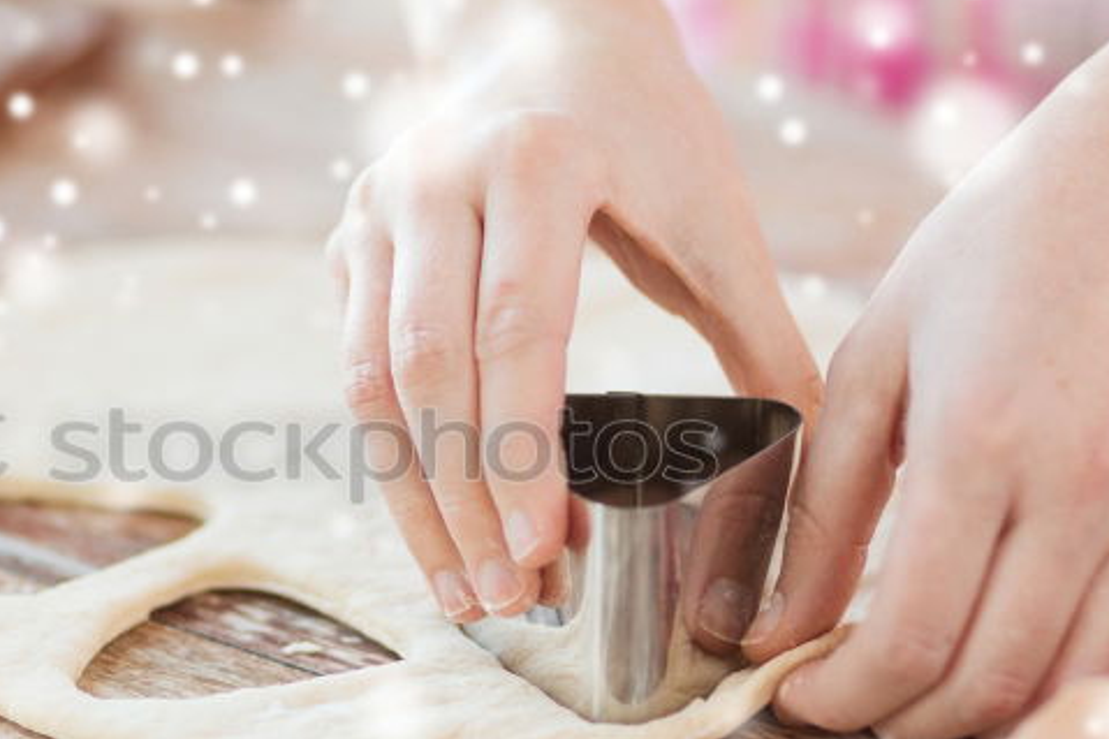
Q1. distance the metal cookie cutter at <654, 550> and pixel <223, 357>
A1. 8.3 inches.

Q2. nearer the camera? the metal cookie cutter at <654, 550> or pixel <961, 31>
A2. The metal cookie cutter at <654, 550>.

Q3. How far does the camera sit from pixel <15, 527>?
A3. 27.8 inches.

